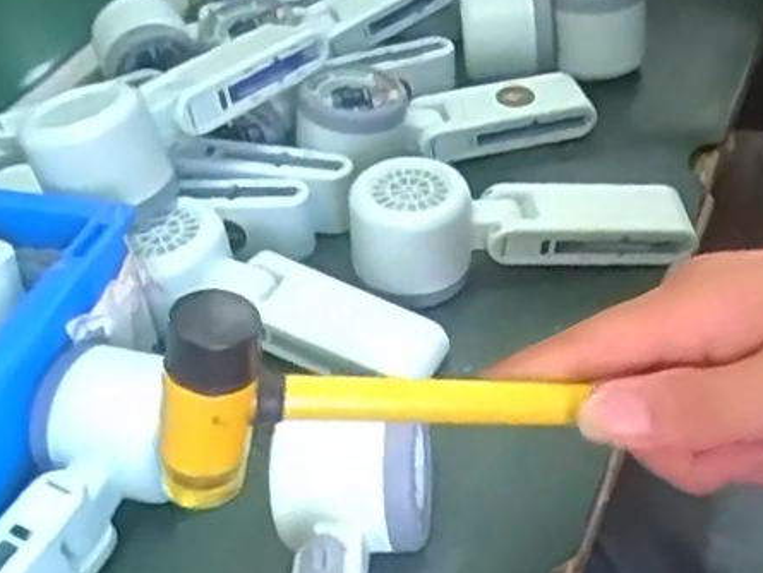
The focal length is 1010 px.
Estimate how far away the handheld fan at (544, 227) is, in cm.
49.8
